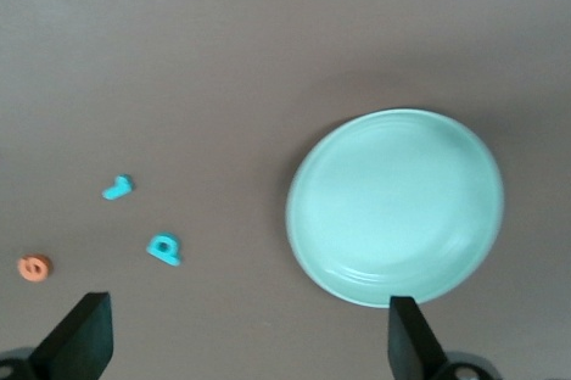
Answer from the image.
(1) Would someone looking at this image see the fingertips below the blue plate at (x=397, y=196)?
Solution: Yes.
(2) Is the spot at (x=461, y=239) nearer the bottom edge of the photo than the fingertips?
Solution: No.
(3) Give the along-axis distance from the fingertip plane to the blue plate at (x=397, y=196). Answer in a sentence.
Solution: Looking down the gripper's axis, the fingertips are behind the blue plate by 28.6 cm.
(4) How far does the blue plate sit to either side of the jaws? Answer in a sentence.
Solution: With respect to the gripper tips, the lateral displacement of the blue plate is 12.1 cm right.
